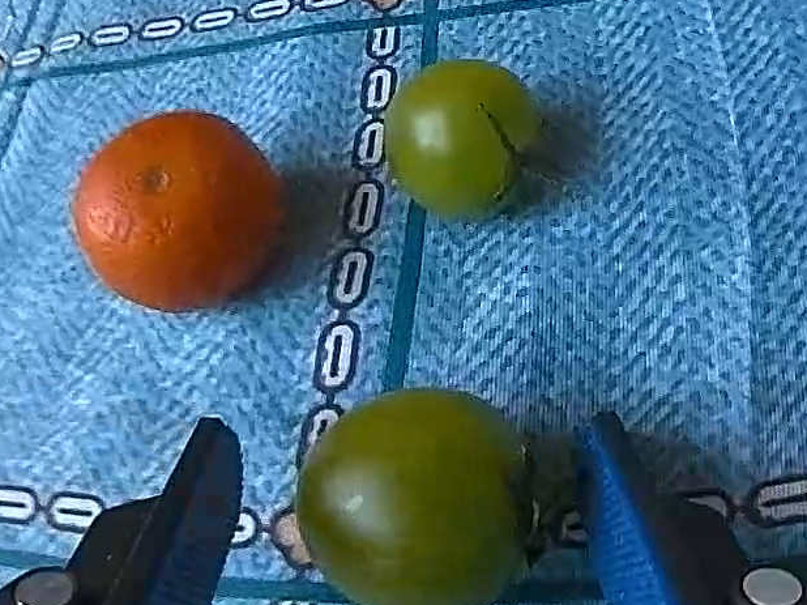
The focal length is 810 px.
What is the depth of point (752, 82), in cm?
15.1
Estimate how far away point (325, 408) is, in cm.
13.9
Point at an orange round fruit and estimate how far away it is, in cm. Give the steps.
Pixel: (179, 207)
Edges: (99, 279), (257, 147)
Apparent span = sqrt((257 - 99)^2 + (279 - 147)^2) = 206 px
Physical span ≈ 3.8 cm
Distance = focal length * physical span / apparent span = 810 * 3.8 / 206 = 14.9 cm
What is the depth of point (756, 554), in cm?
10.6
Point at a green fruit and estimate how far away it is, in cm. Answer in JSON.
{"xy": [411, 495], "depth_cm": 9.9}
